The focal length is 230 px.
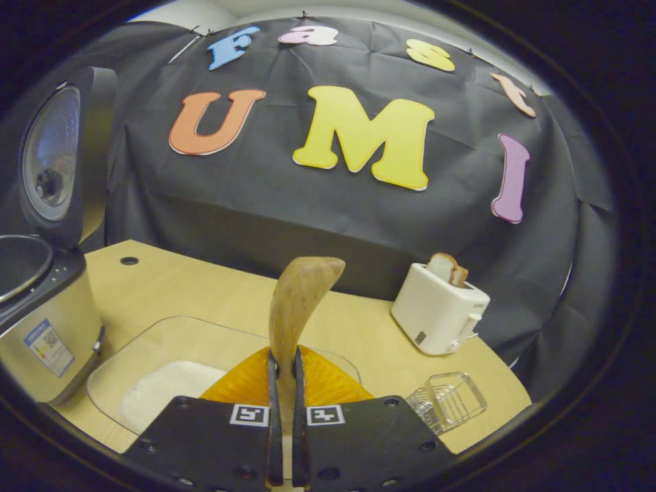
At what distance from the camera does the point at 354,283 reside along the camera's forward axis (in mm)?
608

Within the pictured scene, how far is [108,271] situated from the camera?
0.338m

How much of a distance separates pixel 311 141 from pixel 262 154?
5.50 inches

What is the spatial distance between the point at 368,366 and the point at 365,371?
15 millimetres

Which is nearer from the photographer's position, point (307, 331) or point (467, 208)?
point (307, 331)

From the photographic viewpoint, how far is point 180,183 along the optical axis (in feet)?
1.875

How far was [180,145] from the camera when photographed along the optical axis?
0.560 m

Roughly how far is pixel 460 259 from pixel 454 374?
14.24 inches

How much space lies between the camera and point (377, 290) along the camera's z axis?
0.610 metres

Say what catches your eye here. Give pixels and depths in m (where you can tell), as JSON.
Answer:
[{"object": "spoon", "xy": [296, 301], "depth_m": 0.108}, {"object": "clear tray", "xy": [149, 348]}, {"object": "holder", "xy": [447, 402]}, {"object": "toaster", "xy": [439, 311], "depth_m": 0.373}]

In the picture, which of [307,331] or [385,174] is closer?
[307,331]

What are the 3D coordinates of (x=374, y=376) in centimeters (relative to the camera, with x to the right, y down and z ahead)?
(8.4, 22.1, 28.7)

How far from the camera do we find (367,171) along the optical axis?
54.3 cm

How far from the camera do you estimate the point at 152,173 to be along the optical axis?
1.859 feet

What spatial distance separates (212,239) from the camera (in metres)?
0.601

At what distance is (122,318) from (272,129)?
0.633 metres

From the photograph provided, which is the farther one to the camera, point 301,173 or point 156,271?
point 301,173

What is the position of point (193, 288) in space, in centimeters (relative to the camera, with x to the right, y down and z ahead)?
(-28.5, 10.0, 41.0)
